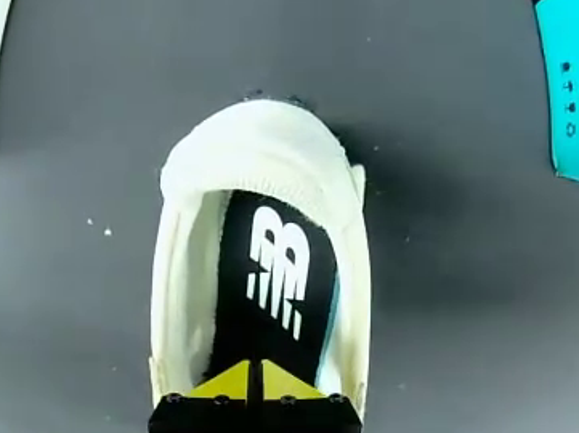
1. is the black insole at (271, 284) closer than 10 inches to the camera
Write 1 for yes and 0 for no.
1
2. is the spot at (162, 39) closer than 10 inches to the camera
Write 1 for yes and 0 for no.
1
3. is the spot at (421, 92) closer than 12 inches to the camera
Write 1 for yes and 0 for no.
1
